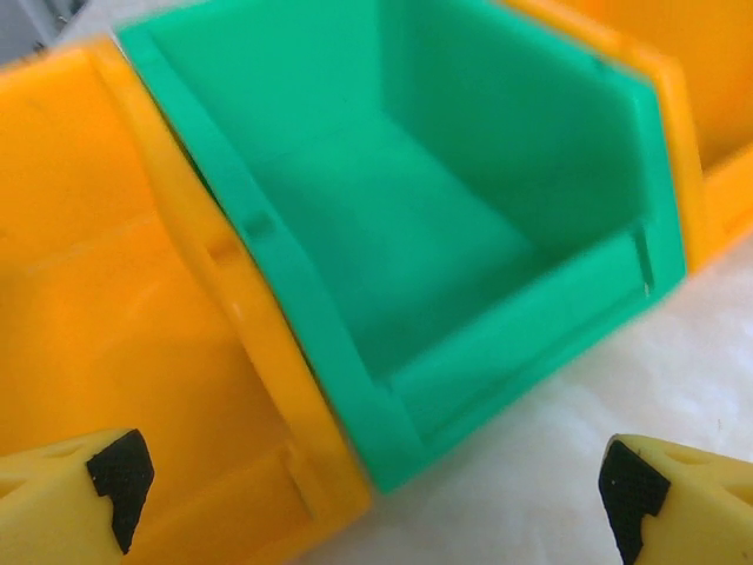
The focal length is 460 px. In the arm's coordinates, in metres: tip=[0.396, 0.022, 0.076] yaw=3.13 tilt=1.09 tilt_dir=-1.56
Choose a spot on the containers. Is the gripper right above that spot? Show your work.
Containers: at (506, 153)
Going straight down, the gripper lands at: (375, 489)
Gap right in the image ≈ 0.052 m
Gap up in the image ≈ 0.124 m
Image right, in the arm's axes = (cos(yaw), sin(yaw)) = (cos(3.13), sin(3.13)) = (-1.000, 0.012)
Image up, in the arm's axes = (-sin(yaw), cos(yaw)) = (-0.012, -1.000)
Move = gap right × image right + gap up × image up = 0.052 × (-1.000, 0.012) + 0.124 × (-0.012, -1.000) = (-0.053, -0.123) m
Target = tip + move = (0.396, 0.022) + (-0.053, -0.123) = (0.343, -0.101) m
Distance to move = √((-0.053)² + (-0.123)²) = 0.134 m
Lined up (within 0.02 m)? 0.134 ≥ 0.02, so no
